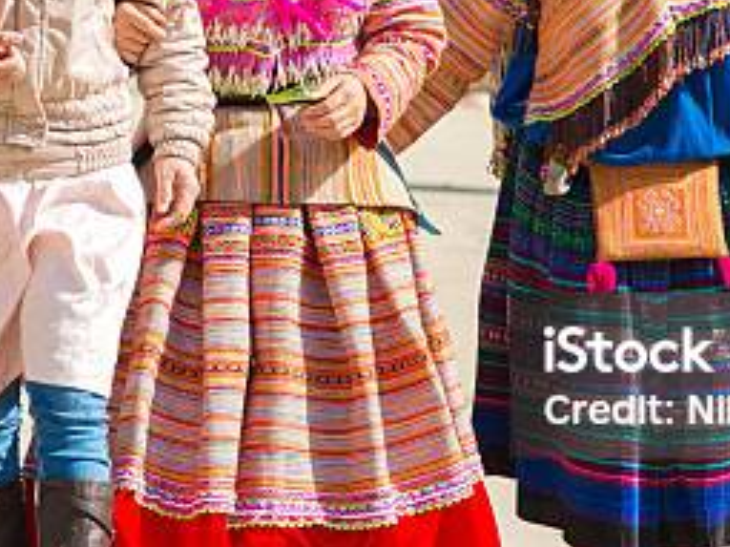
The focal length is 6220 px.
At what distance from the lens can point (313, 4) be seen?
10205 mm

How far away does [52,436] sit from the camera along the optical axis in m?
9.77

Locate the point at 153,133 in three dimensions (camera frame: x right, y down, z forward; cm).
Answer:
(-34, -22, 997)

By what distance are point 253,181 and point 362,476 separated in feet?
1.68

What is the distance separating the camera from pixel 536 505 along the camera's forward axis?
10586 millimetres

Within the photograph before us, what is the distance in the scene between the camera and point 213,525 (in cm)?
1003

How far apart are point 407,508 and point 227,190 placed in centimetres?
60

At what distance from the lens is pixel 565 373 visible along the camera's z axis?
1047 cm

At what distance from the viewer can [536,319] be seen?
10620mm

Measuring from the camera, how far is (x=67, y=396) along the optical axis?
9.73m

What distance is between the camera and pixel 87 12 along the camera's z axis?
32.1 feet

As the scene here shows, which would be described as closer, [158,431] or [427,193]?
[158,431]

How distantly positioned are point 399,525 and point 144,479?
42 centimetres

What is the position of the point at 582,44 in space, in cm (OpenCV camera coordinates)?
(37, -39, 1046)

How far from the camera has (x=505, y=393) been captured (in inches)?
426

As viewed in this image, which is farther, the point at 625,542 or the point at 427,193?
the point at 427,193

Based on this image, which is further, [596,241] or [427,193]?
[427,193]

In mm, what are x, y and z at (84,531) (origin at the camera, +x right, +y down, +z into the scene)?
(-438, 402, 9726)

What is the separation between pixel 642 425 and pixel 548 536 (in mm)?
2235

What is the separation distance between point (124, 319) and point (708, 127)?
109 cm

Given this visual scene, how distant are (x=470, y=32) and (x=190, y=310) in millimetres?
888
